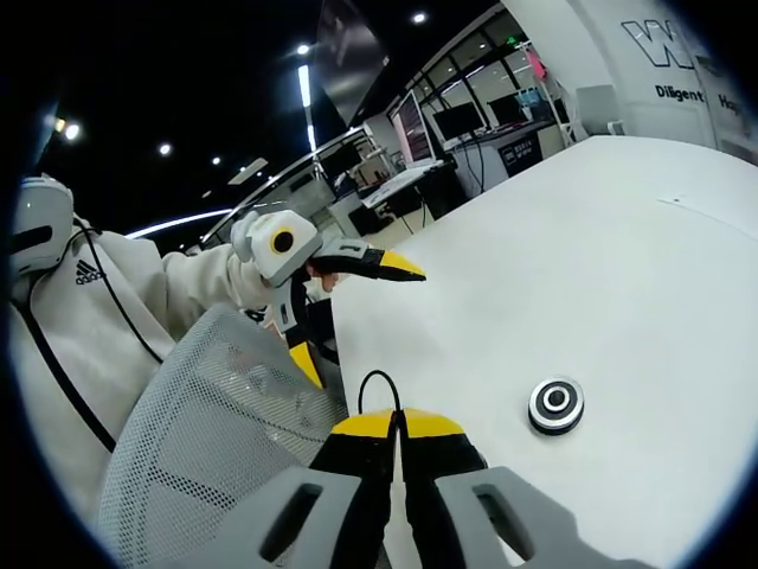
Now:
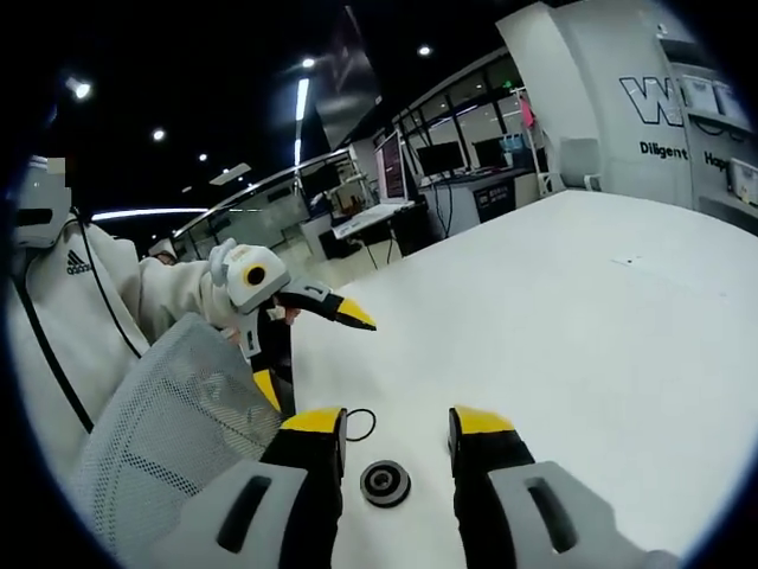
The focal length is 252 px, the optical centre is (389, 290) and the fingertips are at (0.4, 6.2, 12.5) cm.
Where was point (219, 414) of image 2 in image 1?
[261, 409]
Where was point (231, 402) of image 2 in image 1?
[274, 393]
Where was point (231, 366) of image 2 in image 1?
[271, 354]
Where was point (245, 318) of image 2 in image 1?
[278, 291]
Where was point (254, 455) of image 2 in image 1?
[303, 453]
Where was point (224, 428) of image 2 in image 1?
[266, 425]
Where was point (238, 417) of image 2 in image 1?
[284, 408]
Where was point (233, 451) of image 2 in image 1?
[279, 448]
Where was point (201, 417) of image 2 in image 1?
[239, 416]
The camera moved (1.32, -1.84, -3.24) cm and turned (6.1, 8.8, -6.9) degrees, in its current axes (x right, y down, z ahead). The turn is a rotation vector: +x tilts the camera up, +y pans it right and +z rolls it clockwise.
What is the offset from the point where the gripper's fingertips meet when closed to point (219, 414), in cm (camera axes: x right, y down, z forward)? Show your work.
In image 1: (261, 409)
Lens distortion: too large to triangulate
Estimated depth ≈ 19.9 cm
Right of the camera ≈ -18.2 cm
Down from the camera ≈ 13.2 cm
From the fingertips = (right, down, depth) - fingertips = (-18.2, 13.2, 19.9) - (0.4, 6.2, 12.5) = (-18.6, 7.0, 7.4) cm
Would closing now pinch that exact spot? no
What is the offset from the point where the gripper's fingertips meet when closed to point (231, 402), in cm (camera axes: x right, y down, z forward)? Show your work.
In image 1: (274, 393)
Lens distortion: too large to triangulate
Estimated depth ≈ 22.6 cm
Right of the camera ≈ -18.2 cm
Down from the camera ≈ 12.8 cm
From the fingertips = (right, down, depth) - fingertips = (-18.2, 12.8, 22.6) - (0.4, 6.2, 12.5) = (-18.6, 6.6, 10.1) cm
Would closing now pinch that exact spot? no
